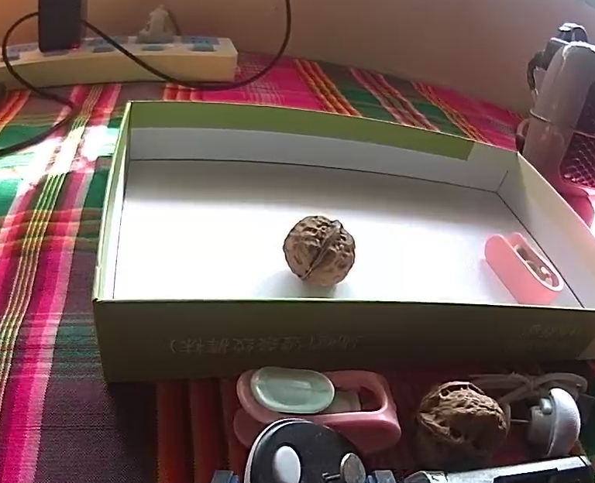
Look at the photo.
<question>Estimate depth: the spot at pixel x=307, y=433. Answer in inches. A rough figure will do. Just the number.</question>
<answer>4</answer>
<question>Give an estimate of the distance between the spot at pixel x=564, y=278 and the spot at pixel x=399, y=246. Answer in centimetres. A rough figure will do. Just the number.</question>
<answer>11</answer>
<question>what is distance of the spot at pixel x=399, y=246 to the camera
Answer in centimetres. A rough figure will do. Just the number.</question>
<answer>23</answer>
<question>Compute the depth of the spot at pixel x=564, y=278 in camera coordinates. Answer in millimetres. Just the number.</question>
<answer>246</answer>
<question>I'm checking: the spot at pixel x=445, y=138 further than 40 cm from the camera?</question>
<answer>No</answer>
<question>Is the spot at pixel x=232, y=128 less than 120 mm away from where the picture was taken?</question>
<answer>No</answer>
